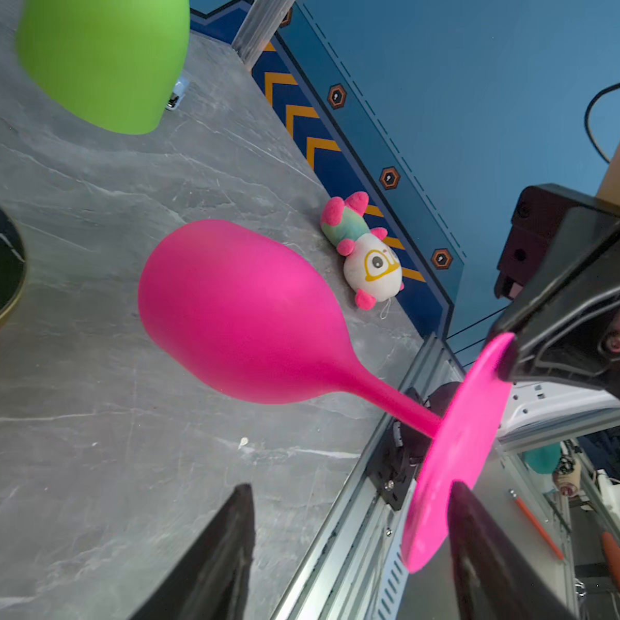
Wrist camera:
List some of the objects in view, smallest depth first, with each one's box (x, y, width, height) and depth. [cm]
green plastic cup: [16, 0, 174, 134], 20.6 cm
plush toy: [321, 192, 83, 118], 59.5 cm

